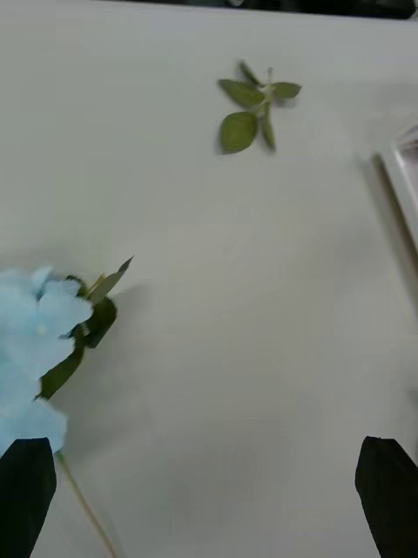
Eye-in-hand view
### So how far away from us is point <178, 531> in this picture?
Around 30.4 centimeters.

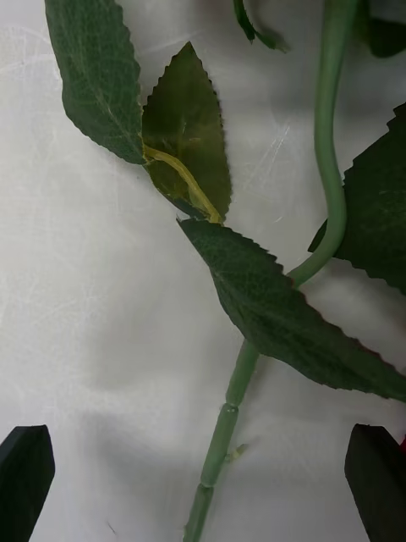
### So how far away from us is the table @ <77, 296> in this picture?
Around 11.9 centimeters.

